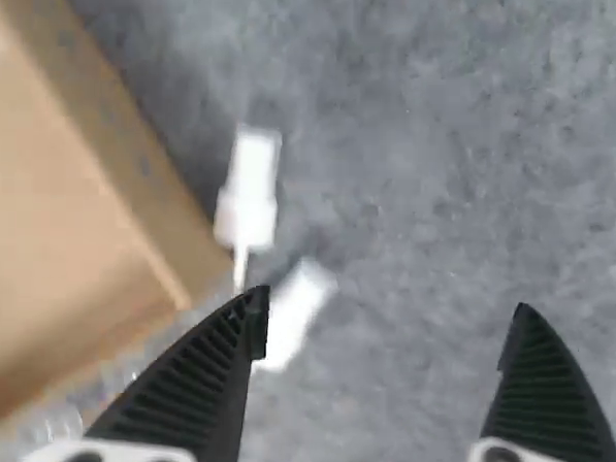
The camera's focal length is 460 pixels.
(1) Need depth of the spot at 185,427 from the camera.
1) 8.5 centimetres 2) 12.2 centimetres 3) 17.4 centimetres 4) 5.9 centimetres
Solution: 1
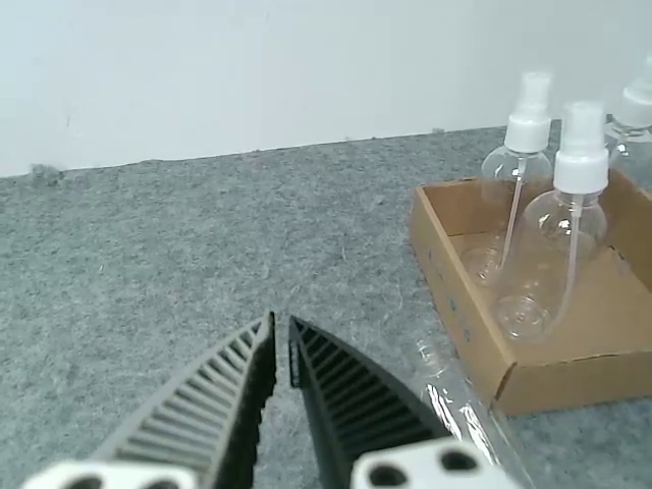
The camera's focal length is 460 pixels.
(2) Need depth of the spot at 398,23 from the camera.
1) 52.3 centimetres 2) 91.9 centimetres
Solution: 1
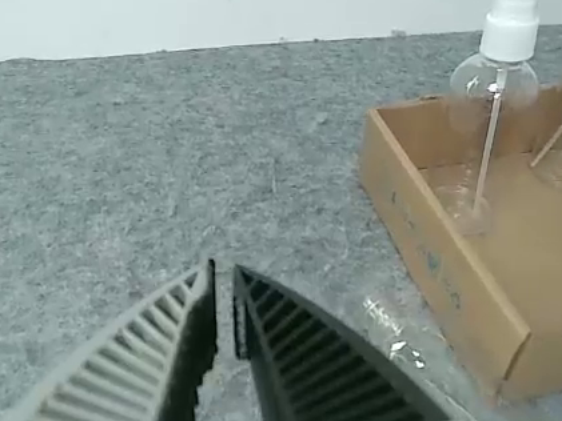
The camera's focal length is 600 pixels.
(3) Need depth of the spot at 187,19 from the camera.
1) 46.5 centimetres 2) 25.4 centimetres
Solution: 1
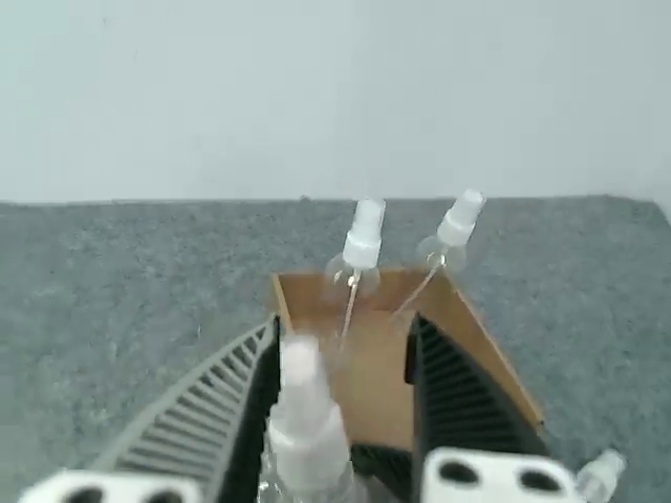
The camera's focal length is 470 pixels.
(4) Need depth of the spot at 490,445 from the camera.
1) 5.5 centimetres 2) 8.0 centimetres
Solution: 2
